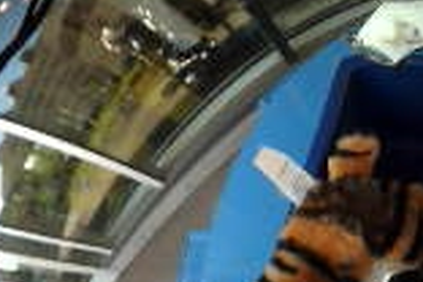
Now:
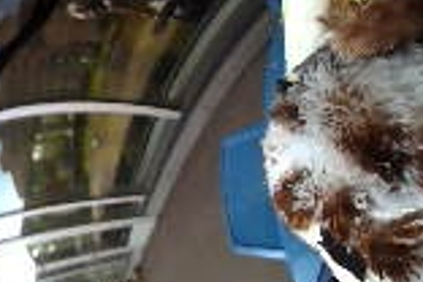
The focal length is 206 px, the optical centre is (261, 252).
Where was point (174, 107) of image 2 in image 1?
[159, 177]
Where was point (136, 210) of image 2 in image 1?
[102, 261]
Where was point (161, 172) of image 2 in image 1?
[133, 233]
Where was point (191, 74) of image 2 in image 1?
[182, 150]
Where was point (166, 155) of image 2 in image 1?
[141, 219]
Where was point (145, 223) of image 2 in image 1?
[106, 276]
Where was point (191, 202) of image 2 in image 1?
[154, 269]
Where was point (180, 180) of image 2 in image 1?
[149, 245]
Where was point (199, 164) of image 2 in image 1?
[170, 236]
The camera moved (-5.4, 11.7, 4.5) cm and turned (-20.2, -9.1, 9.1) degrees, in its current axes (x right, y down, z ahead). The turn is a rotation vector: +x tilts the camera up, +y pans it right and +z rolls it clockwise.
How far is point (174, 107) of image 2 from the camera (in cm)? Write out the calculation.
Match in image 1: (159, 177)
Lens distortion: too large to triangulate
Depth by eye ~ 127.4 cm
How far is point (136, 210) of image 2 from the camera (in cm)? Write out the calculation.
Match in image 1: (102, 261)
Lens distortion: too large to triangulate
Depth by eye ~ 225.0 cm
